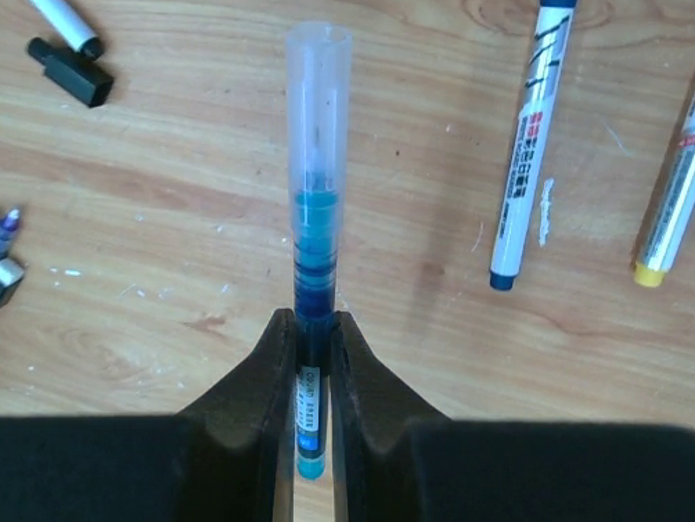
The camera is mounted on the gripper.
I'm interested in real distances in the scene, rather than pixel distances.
the spot at pixel <643, 159> to the spot at pixel <435, 482> dist: 18.9 cm.
viewer distance to the spot at pixel <643, 159>: 18.8 cm.
the spot at pixel <435, 482> range from camera: 3.3 cm.
the spot at pixel <274, 353> distance from viewpoint: 10.9 cm.
the spot at pixel <266, 161> depth value: 21.6 cm.
point-to-point distance the spot at pixel <274, 353>–the spot at pixel <562, 276>: 14.2 cm.
point-to-point distance the spot at pixel <489, 247>–the spot at pixel <458, 184>: 2.8 cm.
lens-to-spot at pixel <458, 184> distance: 20.4 cm.
